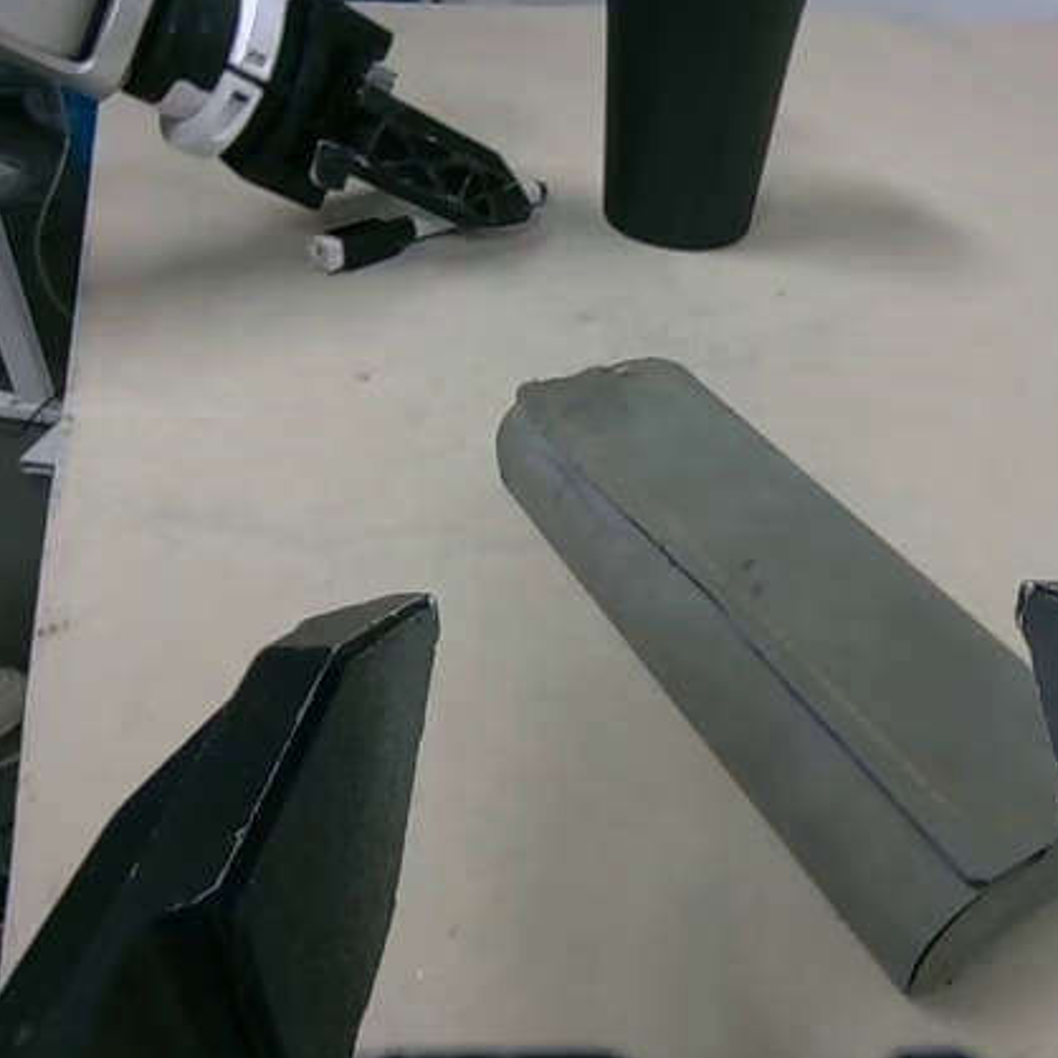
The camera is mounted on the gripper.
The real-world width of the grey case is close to 5.7cm.
